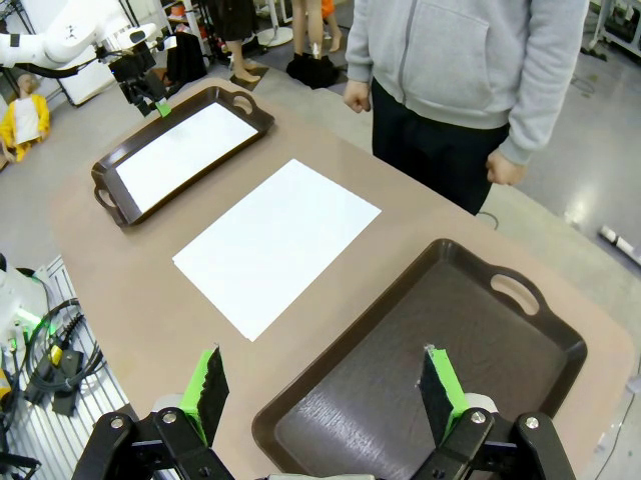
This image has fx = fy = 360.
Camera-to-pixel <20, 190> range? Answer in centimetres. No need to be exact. About 233 cm.
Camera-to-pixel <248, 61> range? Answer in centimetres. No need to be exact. About 276 cm.
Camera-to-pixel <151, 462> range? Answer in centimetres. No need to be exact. About 9 cm.
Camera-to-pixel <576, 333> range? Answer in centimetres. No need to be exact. About 41 cm.
